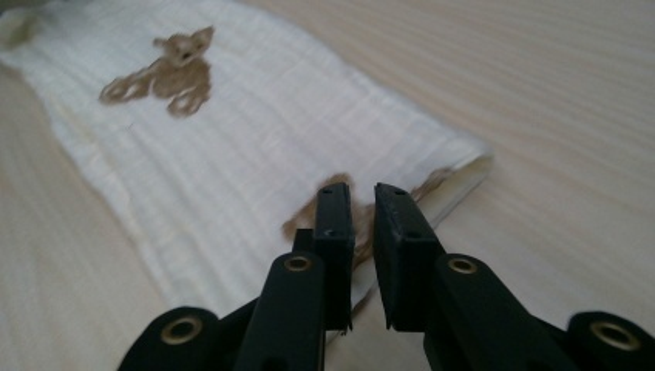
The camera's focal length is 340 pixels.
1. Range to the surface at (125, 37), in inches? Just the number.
9.2
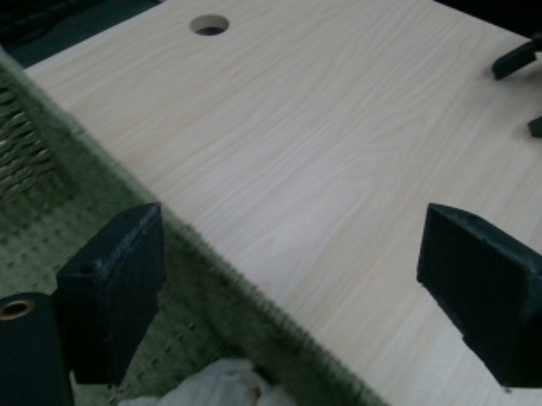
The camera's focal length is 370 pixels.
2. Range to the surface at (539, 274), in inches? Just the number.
2.6
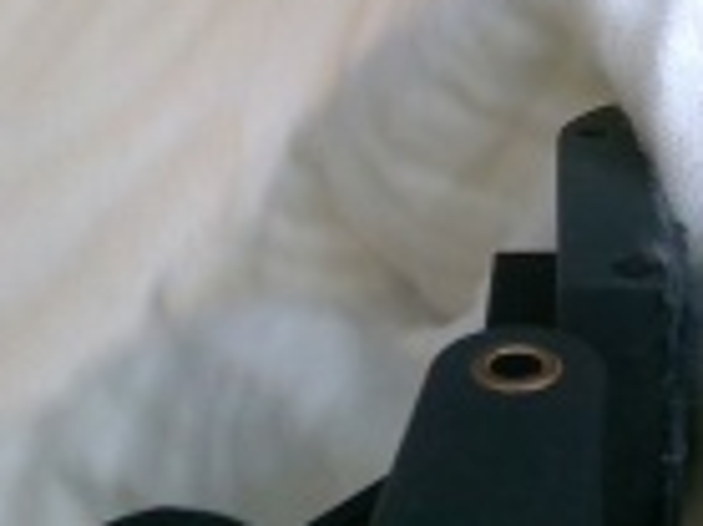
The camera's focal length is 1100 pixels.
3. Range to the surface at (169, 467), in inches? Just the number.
6.8
